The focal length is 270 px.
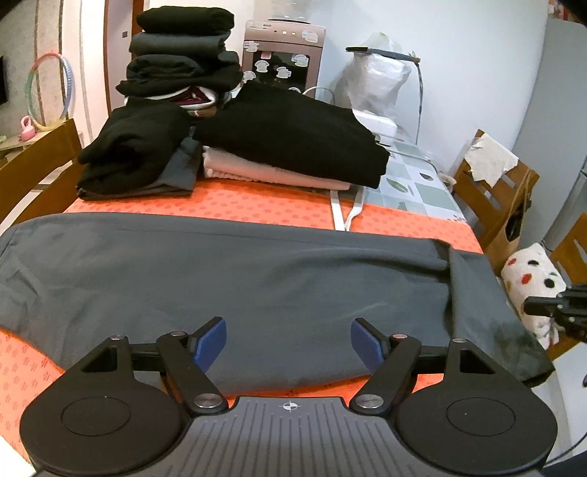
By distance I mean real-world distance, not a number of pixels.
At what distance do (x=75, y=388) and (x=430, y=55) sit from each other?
1.355 m

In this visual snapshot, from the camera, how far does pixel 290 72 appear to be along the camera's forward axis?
2.618 ft

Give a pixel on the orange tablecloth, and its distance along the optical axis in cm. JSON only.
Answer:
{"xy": [239, 206], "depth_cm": 44.1}

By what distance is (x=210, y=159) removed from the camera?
0.438m

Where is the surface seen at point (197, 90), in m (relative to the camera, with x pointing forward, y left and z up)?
(0.470, 0.191, 0.341)

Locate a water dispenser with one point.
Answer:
(283, 55)

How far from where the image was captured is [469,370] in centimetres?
7.6

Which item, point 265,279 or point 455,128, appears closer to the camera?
point 265,279

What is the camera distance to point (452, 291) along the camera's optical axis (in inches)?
13.01

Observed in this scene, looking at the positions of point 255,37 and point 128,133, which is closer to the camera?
point 128,133

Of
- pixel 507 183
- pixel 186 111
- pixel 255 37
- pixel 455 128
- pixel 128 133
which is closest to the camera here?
pixel 128 133

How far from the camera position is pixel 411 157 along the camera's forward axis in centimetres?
75.2

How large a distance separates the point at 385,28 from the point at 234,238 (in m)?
1.106

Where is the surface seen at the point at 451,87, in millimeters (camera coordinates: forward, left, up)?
(909, -719, 756)

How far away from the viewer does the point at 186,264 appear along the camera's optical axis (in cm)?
31.0

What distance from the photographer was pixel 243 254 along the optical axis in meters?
0.332

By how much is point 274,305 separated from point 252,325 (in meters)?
0.034

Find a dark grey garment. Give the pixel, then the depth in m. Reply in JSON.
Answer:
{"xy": [257, 279], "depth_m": 0.308}

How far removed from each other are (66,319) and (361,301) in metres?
0.339

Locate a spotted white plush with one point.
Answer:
[532, 279]

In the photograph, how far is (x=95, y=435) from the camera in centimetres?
3.9
